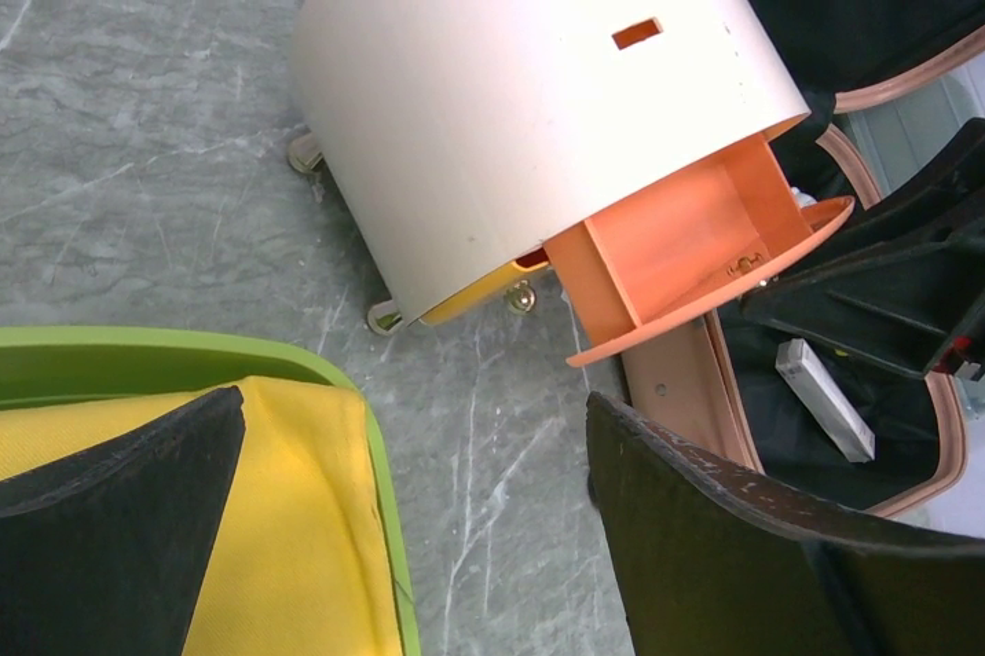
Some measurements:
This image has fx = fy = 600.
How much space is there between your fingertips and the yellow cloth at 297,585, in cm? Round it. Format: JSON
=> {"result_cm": 16}
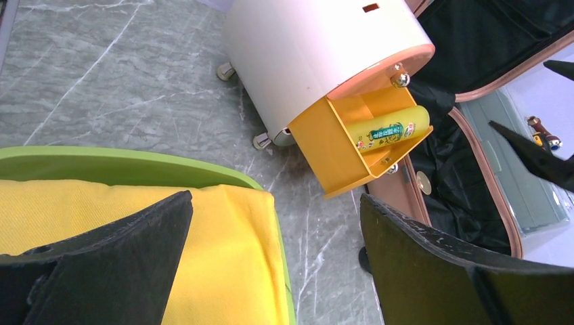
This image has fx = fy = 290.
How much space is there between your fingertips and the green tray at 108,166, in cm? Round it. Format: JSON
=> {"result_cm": 18}
